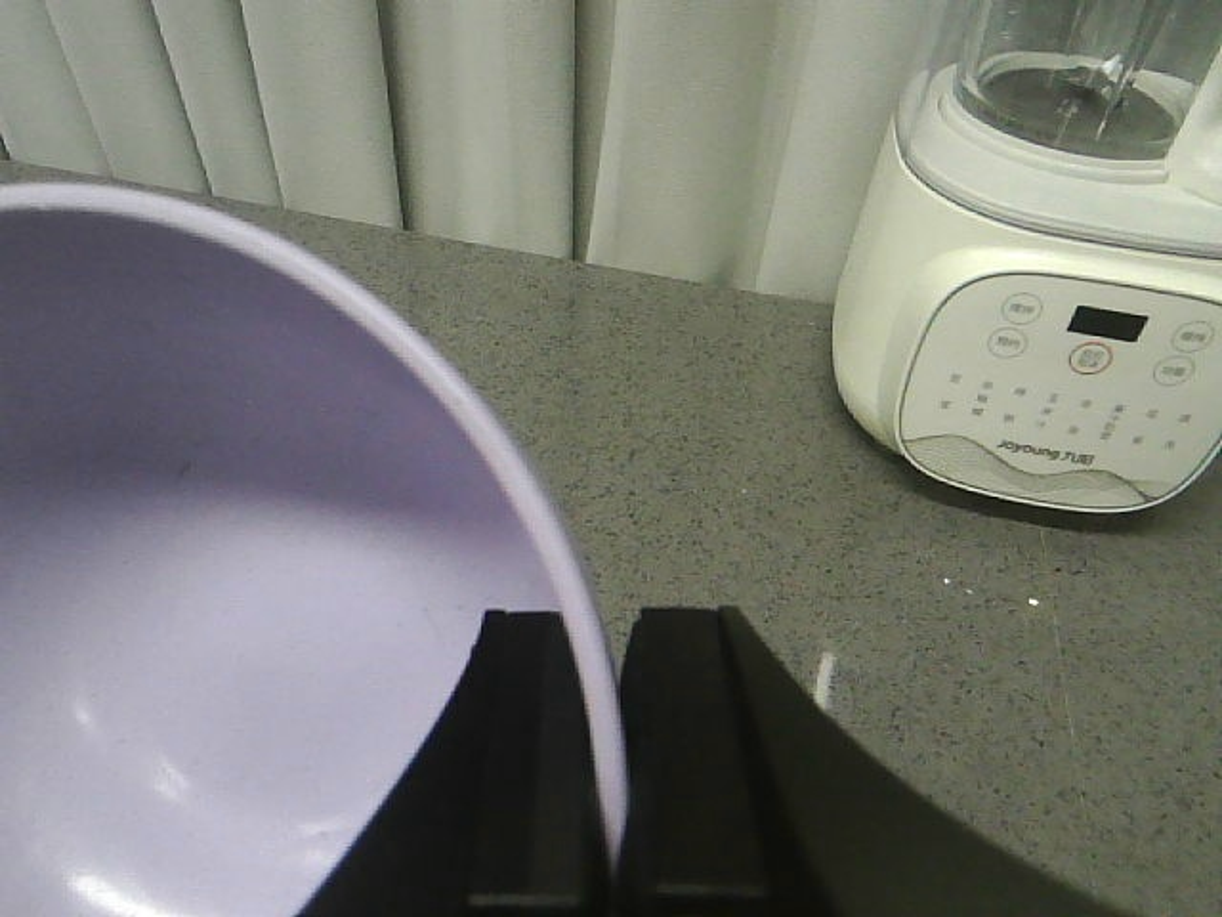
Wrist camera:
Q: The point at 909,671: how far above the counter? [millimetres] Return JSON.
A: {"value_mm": 0}
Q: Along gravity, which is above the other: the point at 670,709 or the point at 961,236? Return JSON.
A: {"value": "point at 670,709"}
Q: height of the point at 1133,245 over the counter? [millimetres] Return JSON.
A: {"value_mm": 164}
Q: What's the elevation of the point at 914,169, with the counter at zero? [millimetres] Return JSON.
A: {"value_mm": 164}
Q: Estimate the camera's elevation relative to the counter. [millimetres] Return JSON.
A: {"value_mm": 366}
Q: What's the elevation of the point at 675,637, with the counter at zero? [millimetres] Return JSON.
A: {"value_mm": 277}
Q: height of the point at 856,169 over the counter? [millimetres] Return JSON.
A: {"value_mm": 100}
